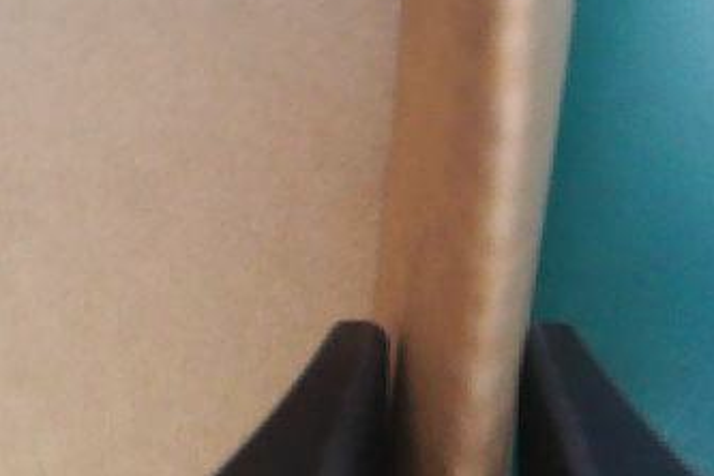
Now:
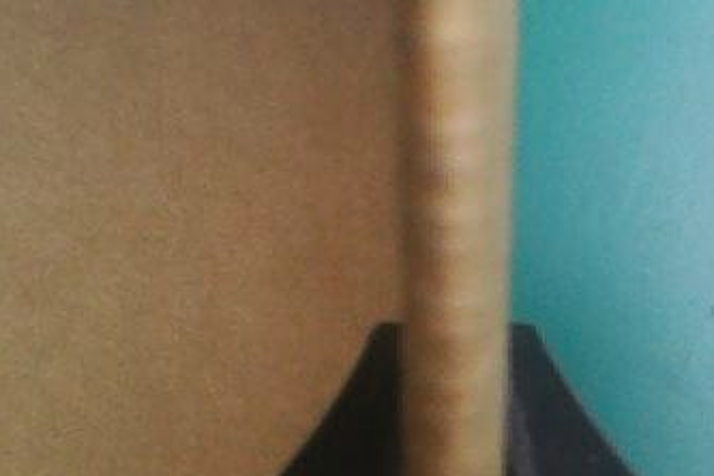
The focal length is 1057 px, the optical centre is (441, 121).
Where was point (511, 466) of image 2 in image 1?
on the gripper
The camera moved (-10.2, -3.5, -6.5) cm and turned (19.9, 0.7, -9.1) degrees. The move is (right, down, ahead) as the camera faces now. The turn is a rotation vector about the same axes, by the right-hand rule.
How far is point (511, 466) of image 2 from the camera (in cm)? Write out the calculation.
In image 1: it moves with the camera, so can't triangulate
Estimated depth: about 8.7 cm
